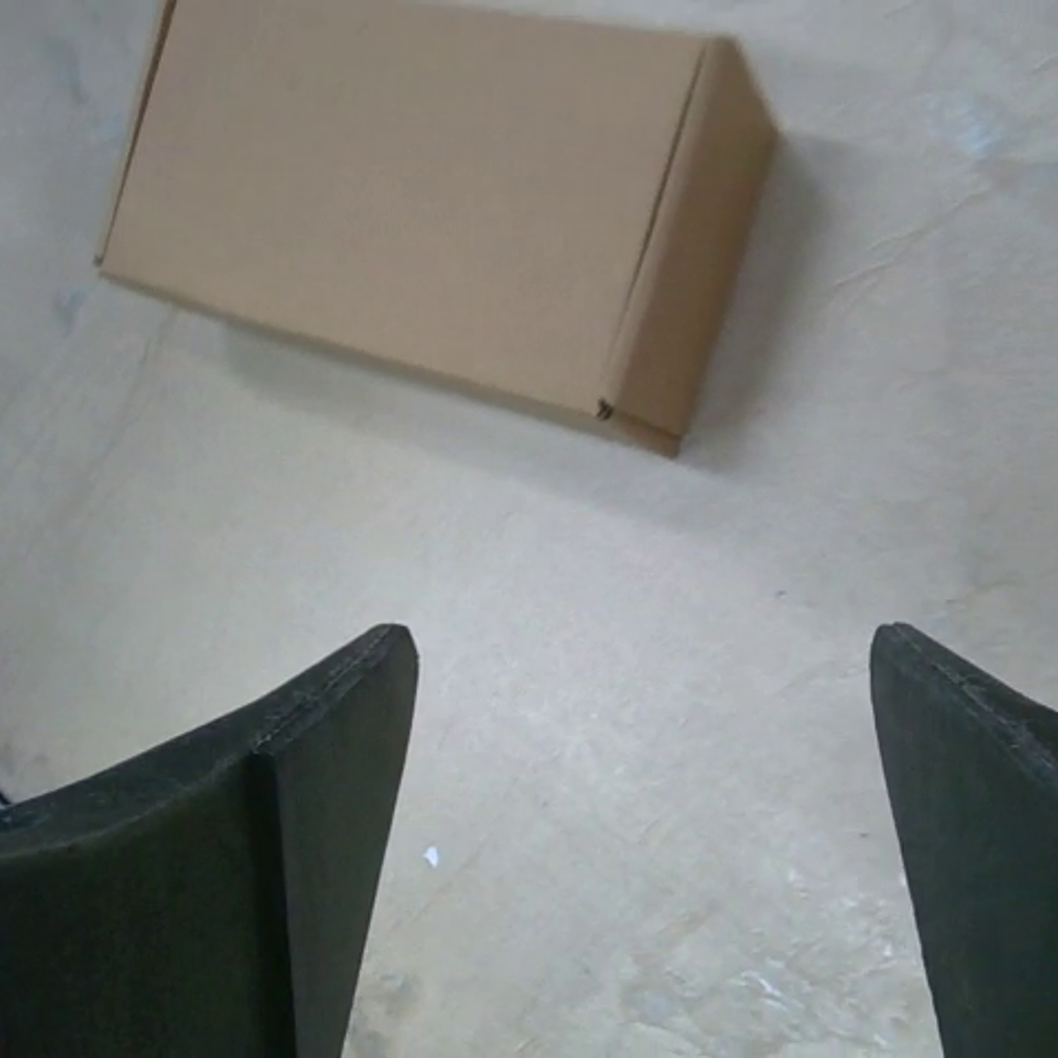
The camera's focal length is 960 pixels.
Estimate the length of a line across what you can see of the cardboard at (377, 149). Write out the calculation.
Physical size: about 18.5 cm
Edge pixels: (144, 79), (740, 259)
Apparent size = sqrt((740 - 144)^2 + (259 - 79)^2) = 623 px
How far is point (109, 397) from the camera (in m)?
0.356
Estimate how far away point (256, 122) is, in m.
0.266
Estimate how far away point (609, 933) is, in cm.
27.8
